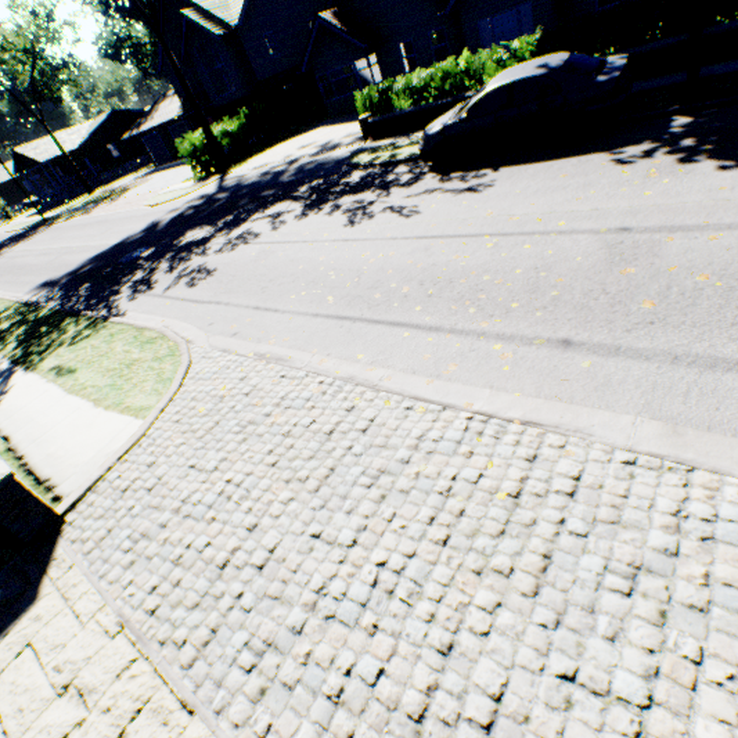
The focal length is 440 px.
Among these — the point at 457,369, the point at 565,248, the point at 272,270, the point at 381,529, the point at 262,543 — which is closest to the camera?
the point at 381,529

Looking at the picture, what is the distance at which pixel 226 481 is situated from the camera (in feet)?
16.3

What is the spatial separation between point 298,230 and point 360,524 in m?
9.19

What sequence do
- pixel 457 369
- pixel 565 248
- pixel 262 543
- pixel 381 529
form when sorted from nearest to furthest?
pixel 381 529, pixel 262 543, pixel 457 369, pixel 565 248

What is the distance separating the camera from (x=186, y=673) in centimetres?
356

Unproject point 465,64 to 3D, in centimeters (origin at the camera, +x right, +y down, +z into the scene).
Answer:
(334, -1055, 1479)

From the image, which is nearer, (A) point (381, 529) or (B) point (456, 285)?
(A) point (381, 529)

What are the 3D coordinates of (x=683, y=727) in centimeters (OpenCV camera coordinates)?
(163, 185, 248)

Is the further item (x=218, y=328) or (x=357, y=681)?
(x=218, y=328)

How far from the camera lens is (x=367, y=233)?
31.6ft

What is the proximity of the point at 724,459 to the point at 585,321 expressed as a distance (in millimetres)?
2089

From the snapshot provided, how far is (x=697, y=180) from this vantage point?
6.82 m

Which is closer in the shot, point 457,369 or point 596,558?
point 596,558

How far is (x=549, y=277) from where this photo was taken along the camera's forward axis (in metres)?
6.08

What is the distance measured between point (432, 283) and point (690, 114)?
708 centimetres

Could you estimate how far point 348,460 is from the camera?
463 centimetres

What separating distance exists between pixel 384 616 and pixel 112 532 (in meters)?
3.39

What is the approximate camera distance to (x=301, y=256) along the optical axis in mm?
9849

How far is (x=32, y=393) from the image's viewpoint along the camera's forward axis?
8.56 meters

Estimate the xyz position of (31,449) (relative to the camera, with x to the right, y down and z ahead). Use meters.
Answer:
(-5.31, 1.24, 6.87)

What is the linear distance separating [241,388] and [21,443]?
4001 mm

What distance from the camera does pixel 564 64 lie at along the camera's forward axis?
932 centimetres

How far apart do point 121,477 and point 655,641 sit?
5.69 m
